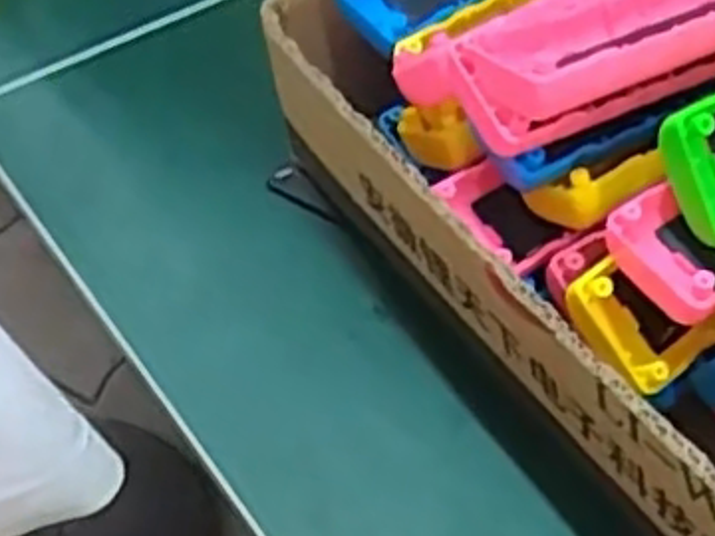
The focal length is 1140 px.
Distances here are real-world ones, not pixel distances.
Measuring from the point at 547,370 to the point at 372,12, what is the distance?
6.82 inches

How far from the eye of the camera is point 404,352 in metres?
0.434

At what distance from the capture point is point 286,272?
0.490m

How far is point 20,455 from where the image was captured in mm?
344

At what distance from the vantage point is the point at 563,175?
37.7 centimetres

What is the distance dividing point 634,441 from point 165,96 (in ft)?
1.128

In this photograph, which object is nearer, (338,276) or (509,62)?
(509,62)

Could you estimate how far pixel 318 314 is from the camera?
465mm

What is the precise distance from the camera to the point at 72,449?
0.351 m

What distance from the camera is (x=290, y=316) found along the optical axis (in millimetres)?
477

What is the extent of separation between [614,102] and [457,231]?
0.068m

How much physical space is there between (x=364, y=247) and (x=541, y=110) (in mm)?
144

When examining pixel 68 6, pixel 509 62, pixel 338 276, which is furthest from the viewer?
pixel 68 6

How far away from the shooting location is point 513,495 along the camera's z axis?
1.254 feet

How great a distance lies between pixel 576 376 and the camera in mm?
327

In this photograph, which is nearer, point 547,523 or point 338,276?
point 547,523

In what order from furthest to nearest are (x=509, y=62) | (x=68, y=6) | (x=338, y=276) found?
(x=68, y=6)
(x=338, y=276)
(x=509, y=62)

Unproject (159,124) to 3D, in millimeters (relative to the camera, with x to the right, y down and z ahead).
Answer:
(-91, -67, 574)

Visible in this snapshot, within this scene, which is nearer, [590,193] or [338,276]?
[590,193]

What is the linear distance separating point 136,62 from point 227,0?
5.6 centimetres

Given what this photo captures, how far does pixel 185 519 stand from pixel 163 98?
2.620ft

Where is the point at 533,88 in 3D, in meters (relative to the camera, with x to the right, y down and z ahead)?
(0.052, -0.052, 0.336)

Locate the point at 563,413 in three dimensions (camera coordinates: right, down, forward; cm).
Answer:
(6.6, 4.6, 35.8)
